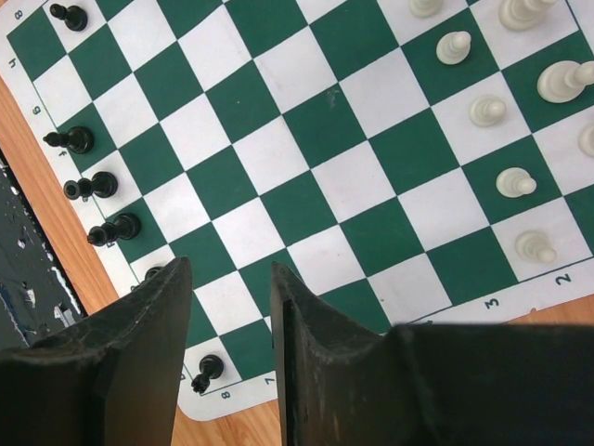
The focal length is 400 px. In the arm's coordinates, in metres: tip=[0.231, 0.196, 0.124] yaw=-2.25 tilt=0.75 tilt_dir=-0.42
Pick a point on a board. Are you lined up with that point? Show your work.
Board: at (296, 153)
Spot straight below the gripper: (278, 222)
Offset right in the image ≈ 0.012 m
Offset up in the image ≈ 0.043 m
Image right, in the arm's axes = (cos(yaw), sin(yaw)) = (cos(-2.25), sin(-2.25)) = (-0.628, -0.778)
Image up, in the arm's axes = (-sin(yaw), cos(yaw)) = (0.778, -0.628)
Move = offset right * image right + offset up * image up = 0.012 * (-0.628, -0.778) + 0.043 * (0.778, -0.628) = (0.026, -0.036) m
New position = tip + move = (0.231, 0.196) + (0.026, -0.036) = (0.257, 0.160) m
Distance to move = sqrt(0.026^2 + (-0.036)^2) = 0.044 m
Lined up (within 0.02 m)? 0.044 >= 0.02, so no
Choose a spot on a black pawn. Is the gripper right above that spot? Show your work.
Black pawn: at (212, 366)
Spot straight below the gripper: (278, 222)
Offset right in the image ≈ -0.046 m
Offset up in the image ≈ -0.104 m
Image right, in the arm's axes = (cos(yaw), sin(yaw)) = (cos(-2.25), sin(-2.25)) = (-0.628, -0.778)
Image up, in the arm's axes = (-sin(yaw), cos(yaw)) = (0.778, -0.628)
Move = offset right * image right + offset up * image up = -0.046 * (-0.628, -0.778) + (-0.104) * (0.778, -0.628) = (-0.052, 0.101) m
New position = tip + move = (0.231, 0.196) + (-0.052, 0.101) = (0.179, 0.297) m
Distance to move = sqrt((-0.052)^2 + 0.101^2) = 0.114 m
Lined up (within 0.02 m)? 0.114 >= 0.02, so no
